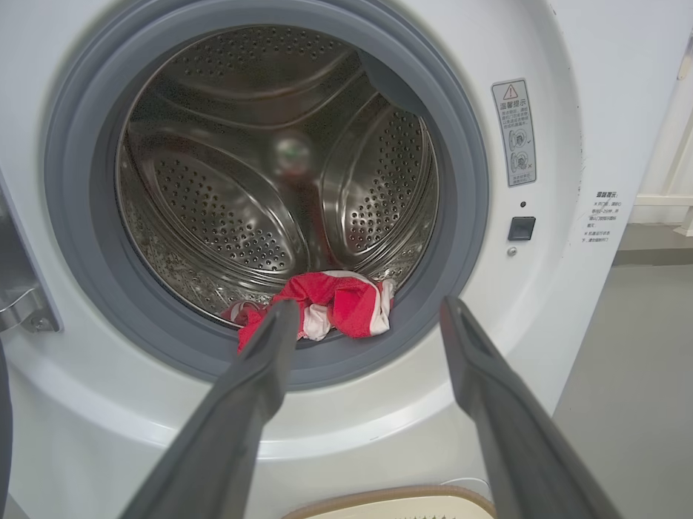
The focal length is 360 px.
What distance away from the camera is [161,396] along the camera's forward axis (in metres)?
0.334

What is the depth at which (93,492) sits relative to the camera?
35.8 cm

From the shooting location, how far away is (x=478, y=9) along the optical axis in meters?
0.221

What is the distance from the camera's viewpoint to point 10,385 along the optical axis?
0.946 feet

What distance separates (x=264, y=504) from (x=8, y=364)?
0.280 metres

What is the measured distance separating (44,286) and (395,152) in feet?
1.522

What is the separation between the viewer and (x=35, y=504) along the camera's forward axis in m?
0.358

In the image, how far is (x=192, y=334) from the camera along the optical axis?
0.337 metres

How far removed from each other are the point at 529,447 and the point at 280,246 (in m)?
0.599

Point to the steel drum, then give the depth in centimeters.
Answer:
(227, 178), 57.9 centimeters

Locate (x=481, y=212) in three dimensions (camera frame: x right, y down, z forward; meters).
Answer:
(0.112, -0.038, 0.293)

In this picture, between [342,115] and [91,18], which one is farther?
[342,115]

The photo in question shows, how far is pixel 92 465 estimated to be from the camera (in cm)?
33.9

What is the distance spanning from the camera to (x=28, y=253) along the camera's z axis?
25.5 cm

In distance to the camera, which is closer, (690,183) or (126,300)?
(126,300)

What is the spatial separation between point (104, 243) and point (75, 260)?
0.021m

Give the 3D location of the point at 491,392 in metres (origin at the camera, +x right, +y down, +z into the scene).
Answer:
(0.029, 0.027, 0.072)

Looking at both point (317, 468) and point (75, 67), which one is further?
point (317, 468)
